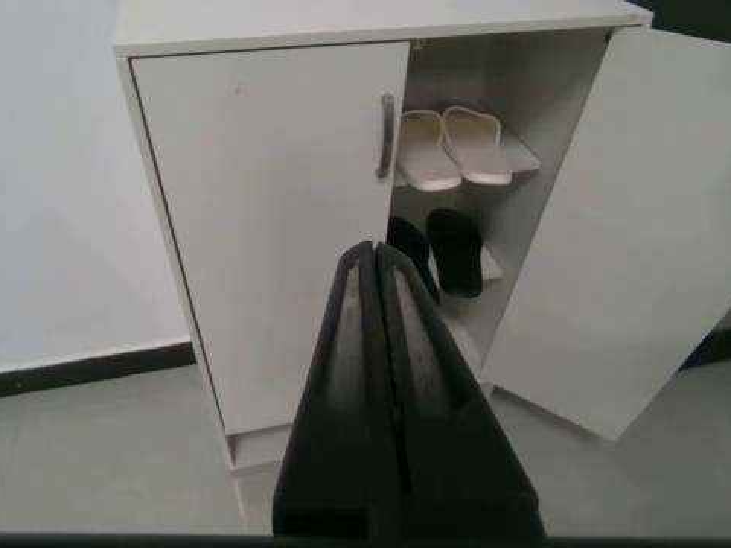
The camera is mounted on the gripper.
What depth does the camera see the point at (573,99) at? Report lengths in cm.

approx. 68.2 cm

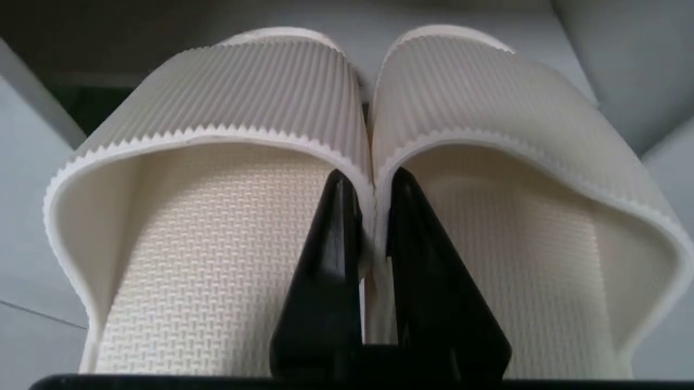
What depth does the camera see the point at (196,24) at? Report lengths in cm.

approx. 25.2 cm

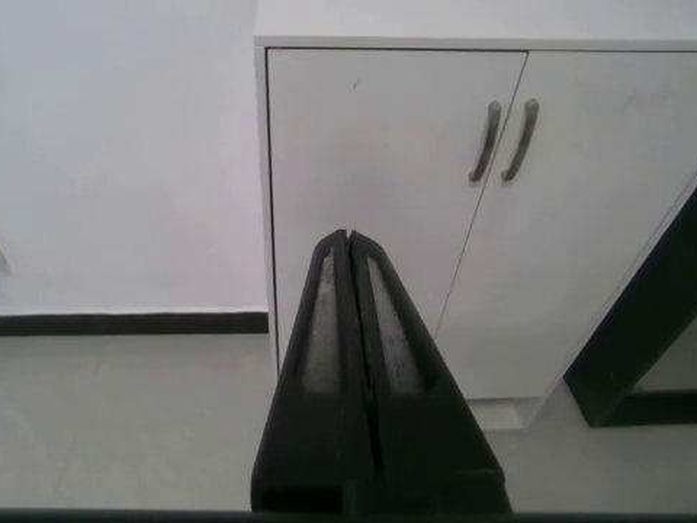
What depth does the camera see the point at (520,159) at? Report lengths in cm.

approx. 59.4 cm

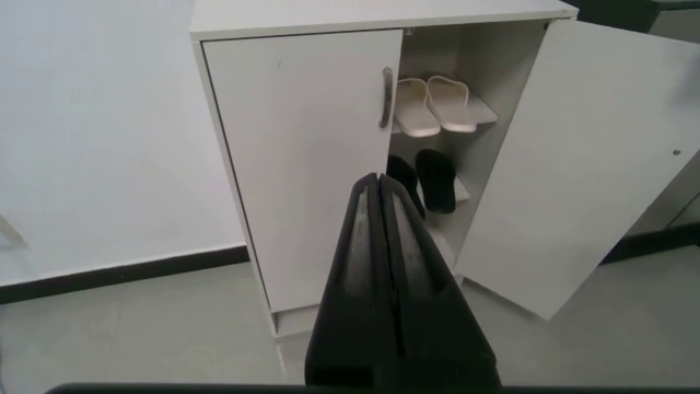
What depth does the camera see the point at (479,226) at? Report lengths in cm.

approx. 87.5 cm

